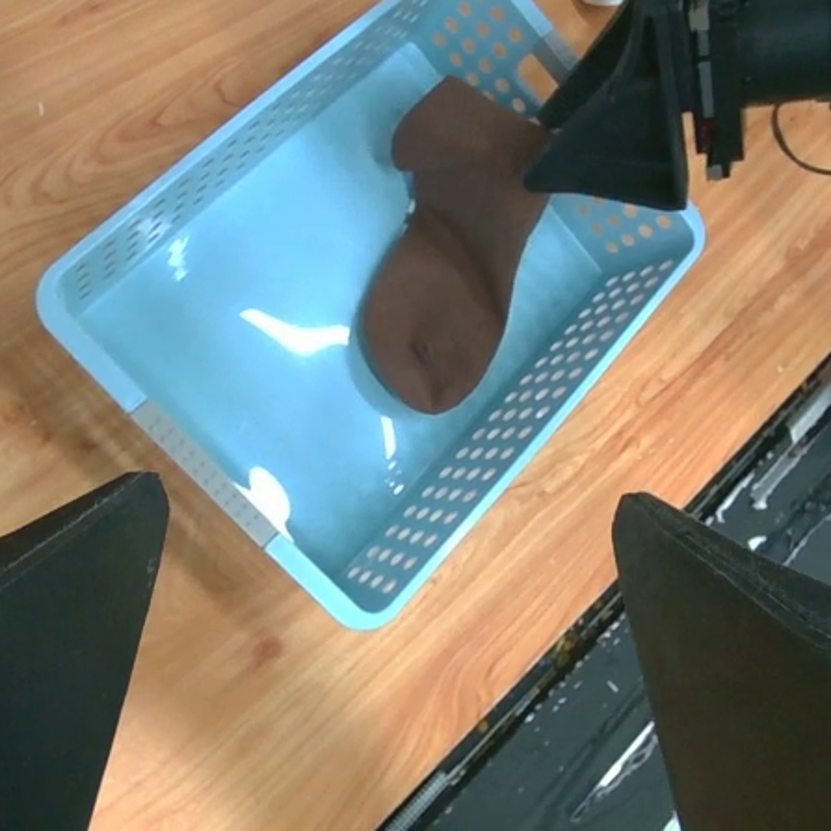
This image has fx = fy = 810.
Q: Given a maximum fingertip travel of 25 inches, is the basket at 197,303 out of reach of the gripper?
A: nope
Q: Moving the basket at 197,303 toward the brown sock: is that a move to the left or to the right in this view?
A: right
